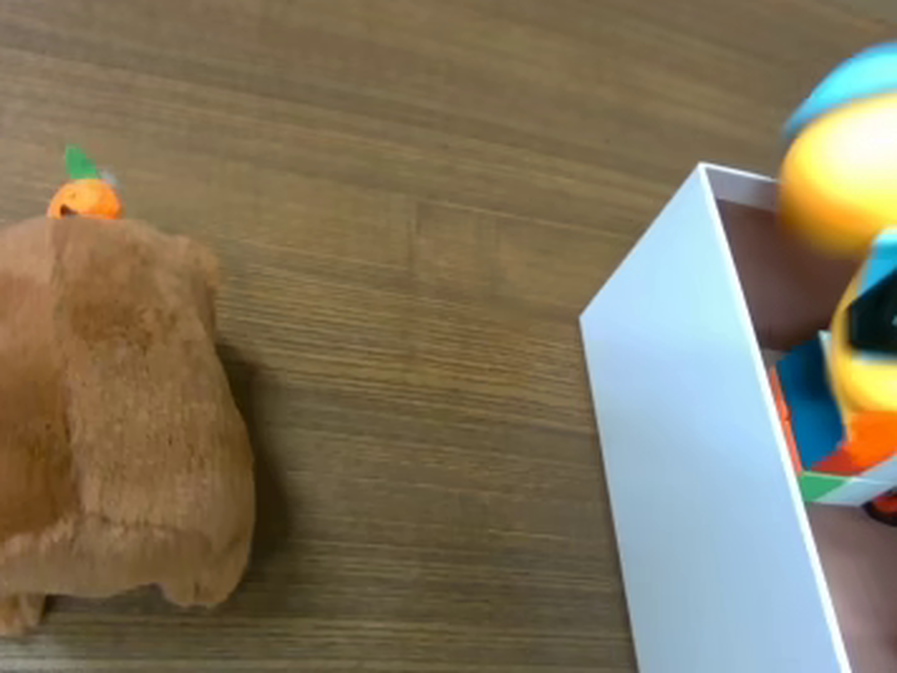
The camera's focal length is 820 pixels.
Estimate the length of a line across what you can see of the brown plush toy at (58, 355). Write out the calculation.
Actual span ≈ 9.1 cm
Edge pixels: (38, 221), (96, 597)
Span in pixels = √((96 - 38)² + (597 - 221)²) = 380 px
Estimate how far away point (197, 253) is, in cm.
22.9
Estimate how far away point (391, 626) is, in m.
0.26
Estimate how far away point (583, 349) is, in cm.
33.7
